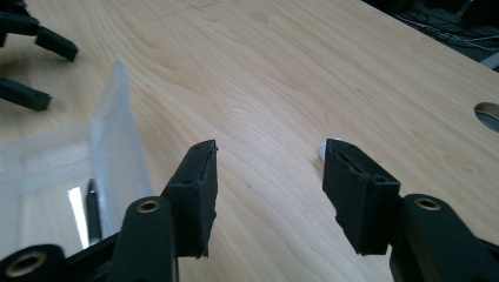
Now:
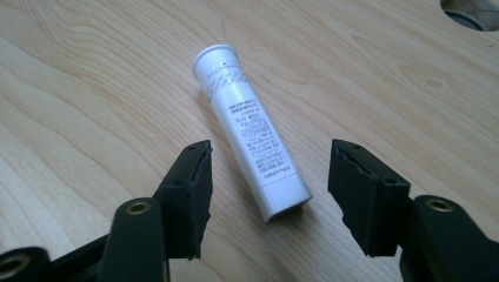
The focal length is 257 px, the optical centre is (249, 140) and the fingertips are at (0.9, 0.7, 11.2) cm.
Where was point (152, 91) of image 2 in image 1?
[287, 156]
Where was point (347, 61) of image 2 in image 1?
[408, 149]
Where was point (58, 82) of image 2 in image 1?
[232, 146]
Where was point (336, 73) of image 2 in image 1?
[400, 156]
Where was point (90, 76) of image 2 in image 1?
[249, 144]
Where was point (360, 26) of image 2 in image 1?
[416, 123]
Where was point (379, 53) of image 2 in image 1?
[430, 144]
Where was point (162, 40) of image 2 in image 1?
[290, 123]
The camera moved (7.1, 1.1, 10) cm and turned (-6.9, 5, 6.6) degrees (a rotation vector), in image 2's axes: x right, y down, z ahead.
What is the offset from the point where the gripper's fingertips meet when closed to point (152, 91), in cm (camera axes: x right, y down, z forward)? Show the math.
Match in image 1: (287, 156)
Lens distortion: small
Corrected for the turn = (287, 156) rotated by (6.9, -5, -6.6) degrees = (264, 122)
Disparity in x = 264 − 152 = 112 px
Pixels from centre = 264 − 249 = 15 px
Depth = (focal length × move right − pixels from centre × move ahead) / disparity = (257 × 7.1 − 15 × 10) / 112 = (1824.7 − 150) / 112 = 1674.7 / 112 = 15.0 cm
Right of the camera = (x − centre x) × depth / focal length = (152 − 249) × 15.0 / 257 = -5.7 cm
Down from the camera = (y − centre y) × depth / focal length = (91 − 140) × 15.0 / 257 = -2.9 cm
Offset = (right, down, depth) − fingertips = (-5.7, -2.9, 15.0) − (0.9, 0.7, 11.2) = (-6.6, -3.6, 3.8) cm
Between the fingers? no
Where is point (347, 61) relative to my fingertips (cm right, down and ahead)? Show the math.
Match in image 1: (408, 149)
Lens distortion: small
Corrected for the turn = (408, 149) rotated by (6.9, -5, -6.6) degrees = (378, 102)
Disparity in y = 102 − 61 = 41 px
Pixels from centre = 102 − 140 = -38 px
Depth = (focal length × move down − pixels from centre × move ahead) / disparity = (257 × 1.1 − (-38) × 10) / 41 = (282.7 − (-380)) / 41 = 662.7 / 41 = 16.2 cm
Right of the camera = (x − centre x) × depth / focal length = (347 − 249) × 16.2 / 257 = 6.2 cm
Down from the camera = (y − centre y) × depth / focal length = (61 − 140) × 16.2 / 257 = -5.0 cm
Offset = (right, down, depth) − fingertips = (6.2, -5.0, 16.2) − (0.9, 0.7, 11.2) = (5.3, -5.7, 5.0) cm
Between the fingers? no
